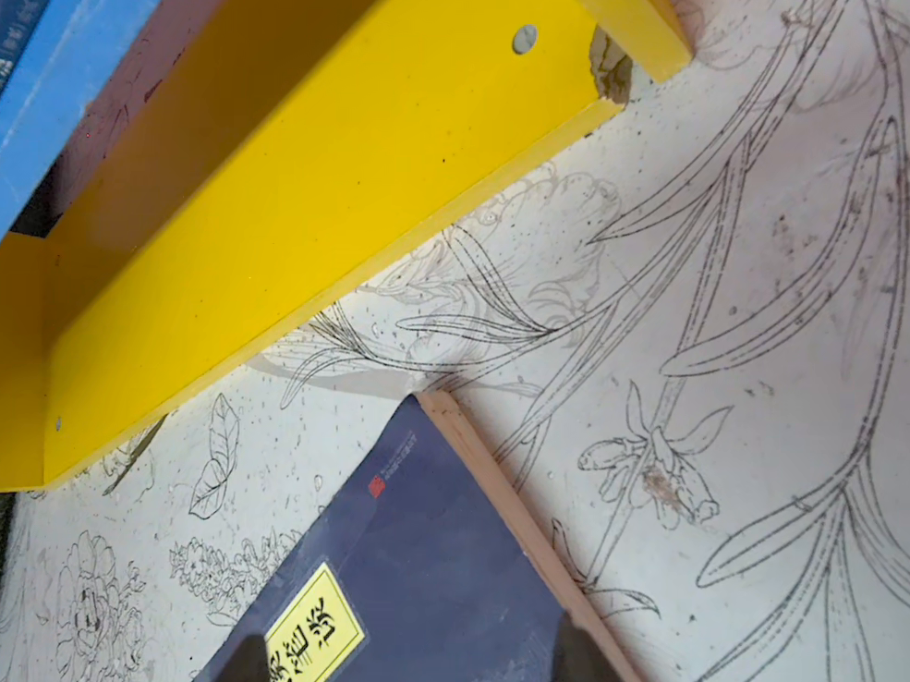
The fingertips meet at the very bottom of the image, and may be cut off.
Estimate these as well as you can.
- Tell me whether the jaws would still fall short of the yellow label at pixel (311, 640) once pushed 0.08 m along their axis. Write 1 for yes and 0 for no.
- 1
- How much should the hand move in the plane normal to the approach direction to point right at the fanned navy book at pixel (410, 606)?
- 0.002 m right, then 0.095 m down
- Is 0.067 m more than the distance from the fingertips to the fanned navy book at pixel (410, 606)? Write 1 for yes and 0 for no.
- 0
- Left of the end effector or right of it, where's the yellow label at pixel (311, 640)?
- left
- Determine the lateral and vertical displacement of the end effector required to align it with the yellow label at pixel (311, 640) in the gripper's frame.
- 0.037 m left, then 0.133 m down
